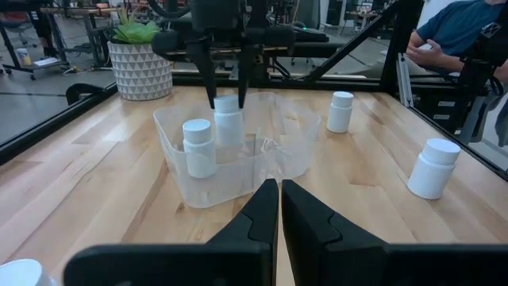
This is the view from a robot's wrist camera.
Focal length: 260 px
Query: If this photo were mirrored by mistake, on which side of the white cap at pixel [196, 127] would the bottle at pixel [434, 166] appear, right or left?
Result: left
Query: For a person standing opposite the camera and facing it, which side of the white cap at pixel [196, 127] is the bottle at pixel [434, 166] on from their point of view, left or right?
Result: left
